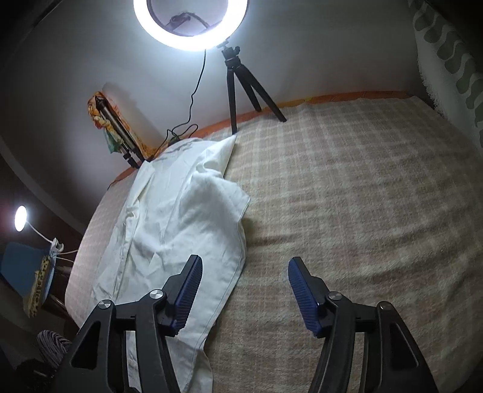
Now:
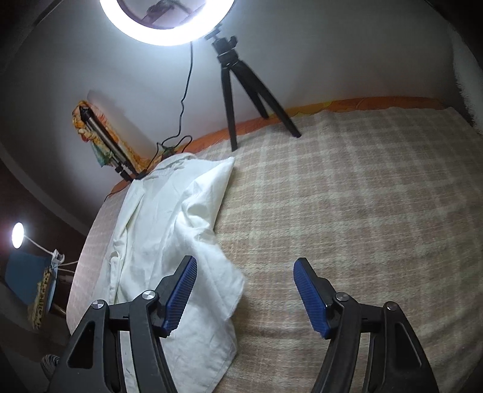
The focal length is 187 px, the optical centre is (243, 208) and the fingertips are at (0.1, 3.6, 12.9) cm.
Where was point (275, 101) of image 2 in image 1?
[268, 96]
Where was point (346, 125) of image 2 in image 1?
[321, 112]
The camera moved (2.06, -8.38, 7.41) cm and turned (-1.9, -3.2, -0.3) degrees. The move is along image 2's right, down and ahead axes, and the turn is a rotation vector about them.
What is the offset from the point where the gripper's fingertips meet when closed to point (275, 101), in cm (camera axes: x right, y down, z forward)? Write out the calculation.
In image 1: (268, 96)
Lens distortion: too large to triangulate
Depth by eye ≈ 25.4 cm
Right of the camera ≈ 5.0 cm
Down from the camera ≈ -16.8 cm
Offset = (right, down, depth) - fingertips = (5.0, -16.8, 25.4) - (0.1, 3.6, 12.9) = (4.9, -20.4, 12.5) cm
Would the fingertips close on that exact spot? no
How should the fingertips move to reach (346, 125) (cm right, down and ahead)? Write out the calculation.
In image 1: (321, 112)
Lens distortion: too large to triangulate
Depth by eye ≈ 24.7 cm
Right of the camera ≈ 16.7 cm
Down from the camera ≈ -13.5 cm
Offset = (right, down, depth) - fingertips = (16.7, -13.5, 24.7) - (0.1, 3.6, 12.9) = (16.6, -17.1, 11.8) cm
Would the fingertips close on that exact spot? no
